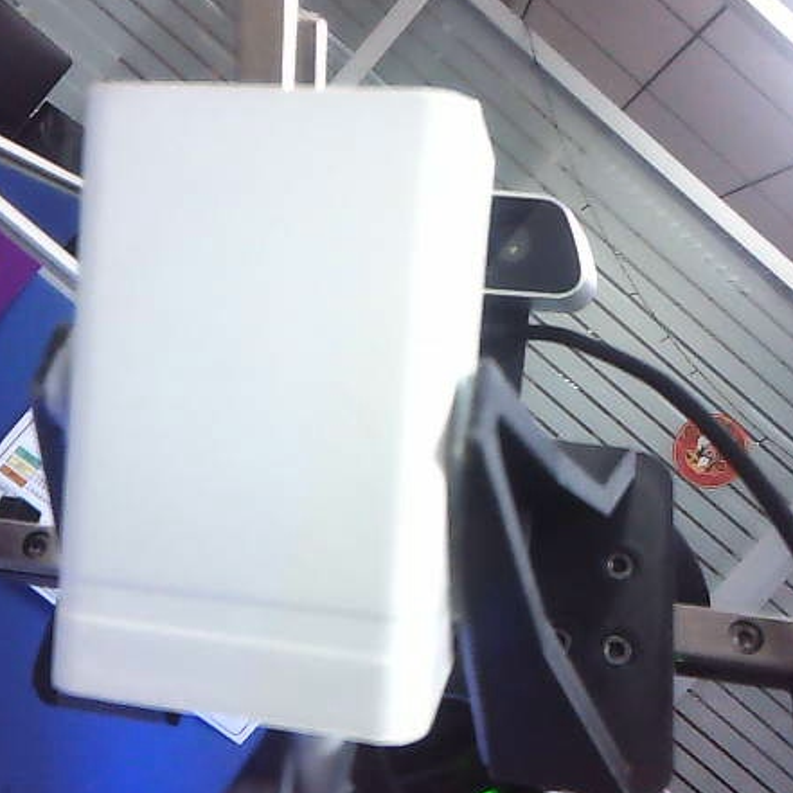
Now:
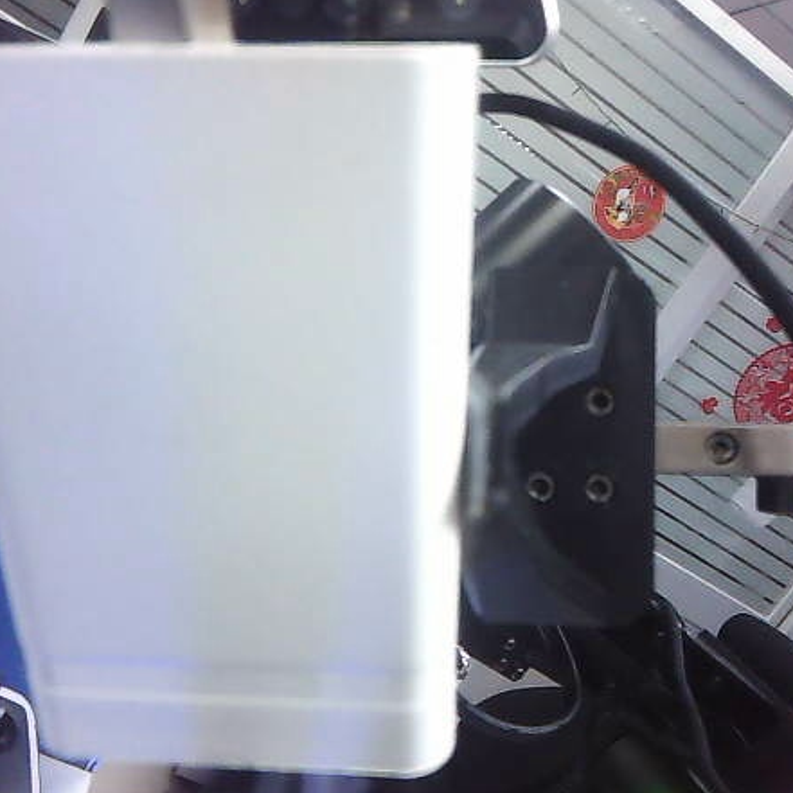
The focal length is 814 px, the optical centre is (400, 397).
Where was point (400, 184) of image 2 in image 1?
moved
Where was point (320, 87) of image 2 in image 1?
moved
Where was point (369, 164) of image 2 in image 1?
moved
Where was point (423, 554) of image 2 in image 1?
moved
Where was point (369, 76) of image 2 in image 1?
moved
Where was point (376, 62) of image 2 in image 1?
moved
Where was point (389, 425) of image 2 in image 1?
moved
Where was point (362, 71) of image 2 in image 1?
moved
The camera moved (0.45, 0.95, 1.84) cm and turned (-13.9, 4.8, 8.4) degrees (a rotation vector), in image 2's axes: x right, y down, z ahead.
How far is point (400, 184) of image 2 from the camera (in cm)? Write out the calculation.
In image 1: it moved, so can't triangulate
Estimated depth ≈ 9.3 cm
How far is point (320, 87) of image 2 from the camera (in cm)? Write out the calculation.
In image 1: it moved, so can't triangulate
Estimated depth ≈ 9.2 cm
